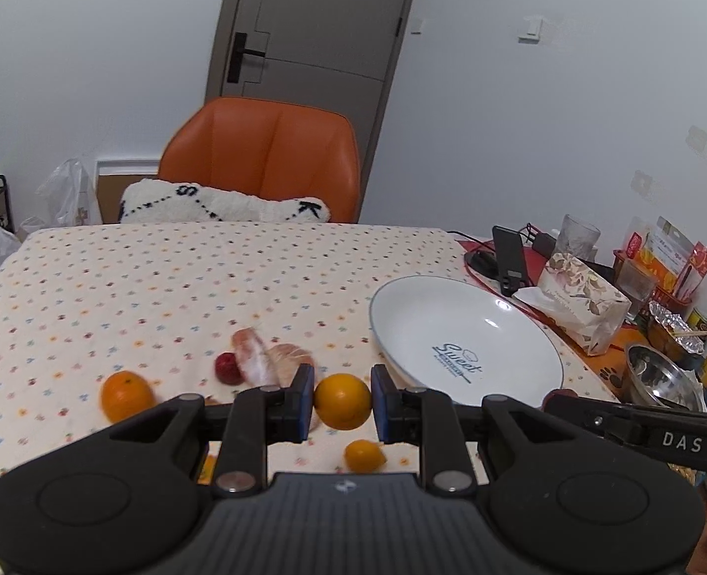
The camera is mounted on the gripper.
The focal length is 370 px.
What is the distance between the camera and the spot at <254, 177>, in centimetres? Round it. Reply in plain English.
Approximately 83cm.
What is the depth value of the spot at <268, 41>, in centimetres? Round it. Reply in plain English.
Somewhere near 134cm.
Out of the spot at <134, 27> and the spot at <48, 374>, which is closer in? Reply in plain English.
The spot at <48, 374> is closest.
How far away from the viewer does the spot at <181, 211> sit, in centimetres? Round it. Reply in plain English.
Roughly 70cm from the viewpoint.
